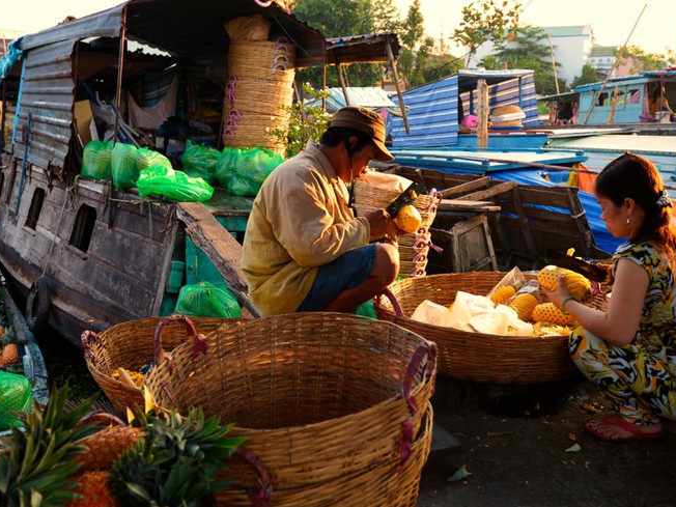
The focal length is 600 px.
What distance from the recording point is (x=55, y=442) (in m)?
1.31

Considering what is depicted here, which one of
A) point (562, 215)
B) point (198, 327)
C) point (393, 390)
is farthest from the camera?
point (562, 215)

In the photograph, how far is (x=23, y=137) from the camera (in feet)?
30.9

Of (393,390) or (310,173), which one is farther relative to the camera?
(310,173)

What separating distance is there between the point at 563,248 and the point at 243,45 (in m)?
4.49

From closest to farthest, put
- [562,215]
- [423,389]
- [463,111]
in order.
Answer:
[423,389]
[562,215]
[463,111]

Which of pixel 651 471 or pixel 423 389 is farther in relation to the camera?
pixel 651 471

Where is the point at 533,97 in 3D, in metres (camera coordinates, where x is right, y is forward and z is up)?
(6.26, 19.07, 4.98)

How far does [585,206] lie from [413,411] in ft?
22.3

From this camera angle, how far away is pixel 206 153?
7.11 m

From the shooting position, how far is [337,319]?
228 cm

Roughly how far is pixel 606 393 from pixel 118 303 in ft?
16.0

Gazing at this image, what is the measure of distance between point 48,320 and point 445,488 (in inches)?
260

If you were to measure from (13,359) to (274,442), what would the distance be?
5.41 m

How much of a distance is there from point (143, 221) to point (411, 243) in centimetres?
282

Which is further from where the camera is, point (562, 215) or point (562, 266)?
point (562, 215)

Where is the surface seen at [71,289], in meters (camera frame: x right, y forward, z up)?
(-3.21, 7.14, -0.44)

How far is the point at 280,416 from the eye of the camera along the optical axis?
7.86 ft

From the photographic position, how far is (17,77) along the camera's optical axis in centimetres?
1169

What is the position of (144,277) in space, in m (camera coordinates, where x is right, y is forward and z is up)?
(-1.90, 5.85, -0.23)

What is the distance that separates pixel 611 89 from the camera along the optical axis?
67.0ft

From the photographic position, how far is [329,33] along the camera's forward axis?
30359mm

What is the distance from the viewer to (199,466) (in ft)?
4.34
